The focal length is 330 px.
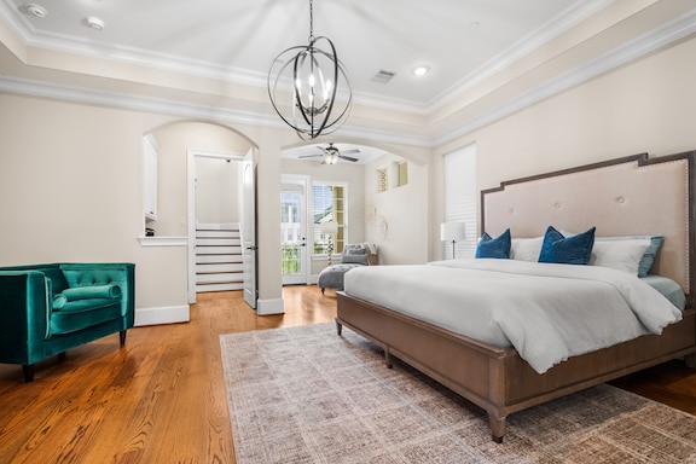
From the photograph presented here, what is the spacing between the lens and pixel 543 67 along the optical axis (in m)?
3.25

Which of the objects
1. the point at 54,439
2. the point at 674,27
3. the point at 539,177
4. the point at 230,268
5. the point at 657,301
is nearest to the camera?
the point at 54,439

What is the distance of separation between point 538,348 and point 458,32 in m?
2.94

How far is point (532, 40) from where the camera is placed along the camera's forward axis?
3.24m

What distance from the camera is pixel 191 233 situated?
563 cm

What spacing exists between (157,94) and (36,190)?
1.61 m

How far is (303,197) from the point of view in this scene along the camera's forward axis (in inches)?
295

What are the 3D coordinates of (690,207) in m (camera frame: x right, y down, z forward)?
(2.57, -0.18, 2.48)

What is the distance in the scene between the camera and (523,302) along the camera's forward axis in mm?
1660

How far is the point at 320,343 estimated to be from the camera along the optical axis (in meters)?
3.11

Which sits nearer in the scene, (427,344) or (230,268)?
(427,344)

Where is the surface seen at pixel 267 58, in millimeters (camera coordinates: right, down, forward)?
(-864, -1860, 3564)

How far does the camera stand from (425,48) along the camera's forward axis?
344cm

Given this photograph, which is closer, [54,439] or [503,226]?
[54,439]

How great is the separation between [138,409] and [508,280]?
243 cm

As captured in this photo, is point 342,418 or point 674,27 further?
point 674,27

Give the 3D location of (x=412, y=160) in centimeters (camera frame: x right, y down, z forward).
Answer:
(108, -120, 553)

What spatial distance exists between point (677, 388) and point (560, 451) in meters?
1.35

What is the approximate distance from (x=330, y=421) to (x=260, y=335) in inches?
72.7

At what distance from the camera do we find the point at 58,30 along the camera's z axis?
3.06m

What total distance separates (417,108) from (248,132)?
244 centimetres

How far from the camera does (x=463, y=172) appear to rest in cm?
499

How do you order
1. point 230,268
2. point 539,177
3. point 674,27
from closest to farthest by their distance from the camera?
point 674,27 → point 539,177 → point 230,268
